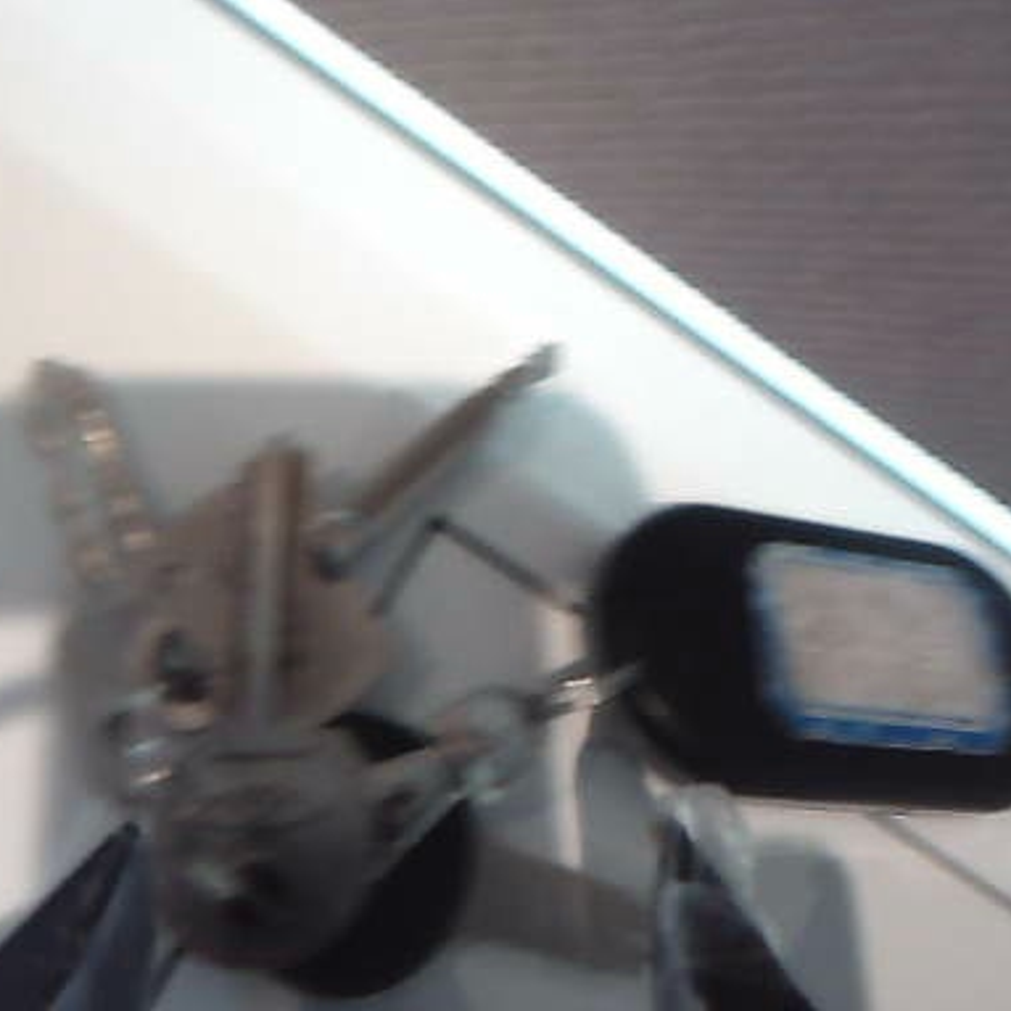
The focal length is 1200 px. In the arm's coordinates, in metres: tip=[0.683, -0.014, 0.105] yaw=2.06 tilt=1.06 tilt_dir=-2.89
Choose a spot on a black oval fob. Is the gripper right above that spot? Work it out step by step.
Black oval fob: pixel (840, 655)
Where the gripper would land: (327, 864)
Offset right in the image ~ 0.063 m
Offset up in the image ~ 0.027 m
Image right, in the arm's axes = (cos(yaw), sin(yaw)) = (cos(2.06), sin(2.06)) = (-0.470, 0.883)
Image up, in the arm's axes = (-sin(yaw), cos(yaw)) = (-0.883, -0.470)
Move = offset right * image right + offset up * image up = 0.063 * (-0.470, 0.883) + 0.027 * (-0.883, -0.470) = (-0.053, 0.043) m
Target = tip + move = (0.683, -0.014) + (-0.053, 0.043) = (0.630, 0.029) m
Distance to move = sqrt((-0.053)**2 + 0.043**2) = 0.068 m
Lined up (within 0.02 m)? 0.068 >= 0.02, so no
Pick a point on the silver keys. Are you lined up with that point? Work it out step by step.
Silver keys: pixel (260, 619)
Where the gripper would land: (327, 864)
Offset right in the image ~ -0.008 m
Offset up in the image ~ 0.026 m
Image right, in the arm's axes = (cos(yaw), sin(yaw)) = (cos(2.06), sin(2.06)) = (-0.470, 0.883)
Image up, in the arm's axes = (-sin(yaw), cos(yaw)) = (-0.883, -0.470)
Move = offset right * image right + offset up * image up = -0.008 * (-0.470, 0.883) + 0.026 * (-0.883, -0.470) = (-0.019, -0.019) m
Target = tip + move = (0.683, -0.014) + (-0.019, -0.019) = (0.664, -0.033) m
Distance to move = sqrt((-0.019)**2 + (-0.019)**2) = 0.027 m
Lined up (within 0.02 m)? 0.027 >= 0.02, so no
